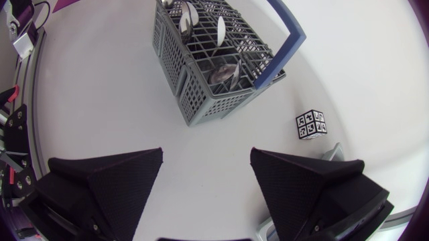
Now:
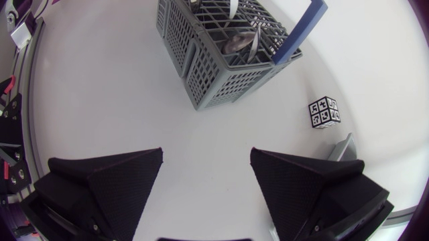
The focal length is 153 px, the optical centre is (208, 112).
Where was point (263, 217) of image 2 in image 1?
[250, 222]
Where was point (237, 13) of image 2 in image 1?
[225, 40]
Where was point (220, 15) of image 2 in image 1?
[209, 42]
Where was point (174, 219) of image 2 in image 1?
[169, 221]
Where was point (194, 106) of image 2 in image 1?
[186, 122]
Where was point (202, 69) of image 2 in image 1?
[192, 93]
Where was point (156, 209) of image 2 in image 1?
[153, 212]
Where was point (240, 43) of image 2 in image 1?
[224, 75]
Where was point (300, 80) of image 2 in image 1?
[288, 94]
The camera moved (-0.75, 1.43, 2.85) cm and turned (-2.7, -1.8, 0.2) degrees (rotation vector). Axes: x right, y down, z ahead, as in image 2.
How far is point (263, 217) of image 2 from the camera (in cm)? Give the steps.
In image 1: (250, 222)
Lens distortion: too large to triangulate
Depth by eye ≈ 20.4 cm
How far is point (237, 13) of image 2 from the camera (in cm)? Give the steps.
In image 1: (225, 40)
Lens distortion: too large to triangulate
Depth by eye ≈ 16.2 cm
